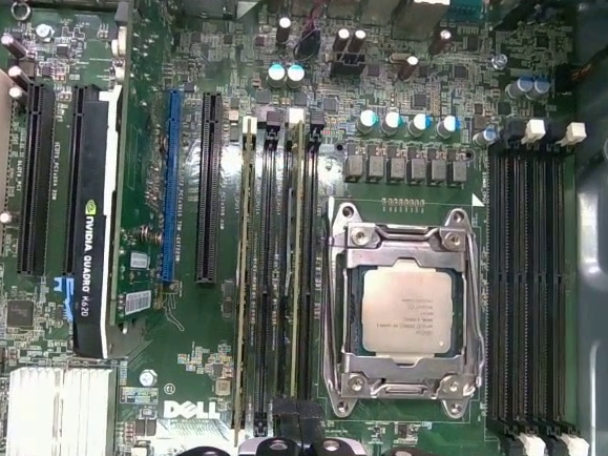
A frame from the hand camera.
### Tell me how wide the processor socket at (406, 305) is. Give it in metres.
0.044

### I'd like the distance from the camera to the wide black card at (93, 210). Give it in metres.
0.131

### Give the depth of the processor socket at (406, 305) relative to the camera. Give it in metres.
0.197

